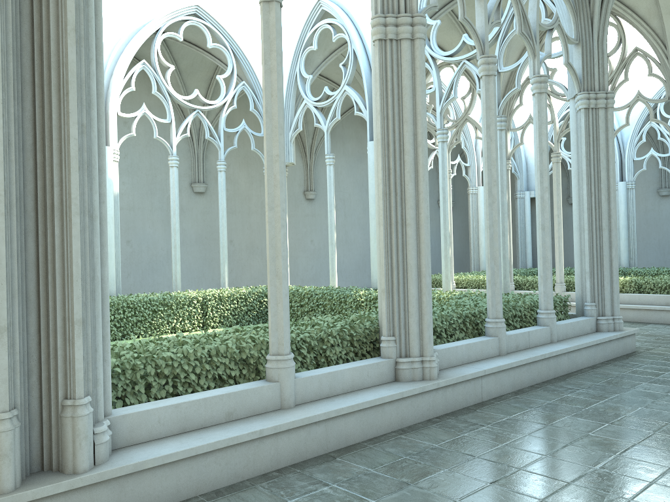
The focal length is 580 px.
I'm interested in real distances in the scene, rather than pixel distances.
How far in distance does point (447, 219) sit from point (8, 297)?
9.03 metres

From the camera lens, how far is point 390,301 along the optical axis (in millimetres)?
5870

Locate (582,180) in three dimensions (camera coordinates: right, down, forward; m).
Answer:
(3.86, -1.11, 9.04)

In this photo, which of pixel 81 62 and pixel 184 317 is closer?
pixel 81 62

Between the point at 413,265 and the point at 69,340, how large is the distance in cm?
339

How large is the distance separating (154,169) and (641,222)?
20053 mm

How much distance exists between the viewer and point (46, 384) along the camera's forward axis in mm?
3577

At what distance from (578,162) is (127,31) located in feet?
35.4

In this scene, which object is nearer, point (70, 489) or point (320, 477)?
point (70, 489)

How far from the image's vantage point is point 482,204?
21.4m

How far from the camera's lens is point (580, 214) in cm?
926

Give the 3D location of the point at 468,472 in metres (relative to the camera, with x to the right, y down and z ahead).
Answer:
(0.98, 1.64, 4.29)

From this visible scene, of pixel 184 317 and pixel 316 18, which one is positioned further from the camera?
pixel 316 18

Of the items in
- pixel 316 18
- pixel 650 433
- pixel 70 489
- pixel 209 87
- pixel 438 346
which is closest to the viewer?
pixel 70 489

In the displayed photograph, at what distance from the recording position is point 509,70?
10.2m

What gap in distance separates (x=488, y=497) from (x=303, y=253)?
17746 millimetres

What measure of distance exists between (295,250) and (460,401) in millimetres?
15429

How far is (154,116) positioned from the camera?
1322cm

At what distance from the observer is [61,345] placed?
3549mm

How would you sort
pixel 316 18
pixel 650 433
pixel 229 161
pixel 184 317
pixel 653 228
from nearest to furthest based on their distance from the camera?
pixel 650 433 < pixel 184 317 < pixel 316 18 < pixel 229 161 < pixel 653 228

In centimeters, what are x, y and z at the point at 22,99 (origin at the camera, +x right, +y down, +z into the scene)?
(-192, -93, 356)

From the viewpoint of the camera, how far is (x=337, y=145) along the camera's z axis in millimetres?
22704

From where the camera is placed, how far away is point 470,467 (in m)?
4.39
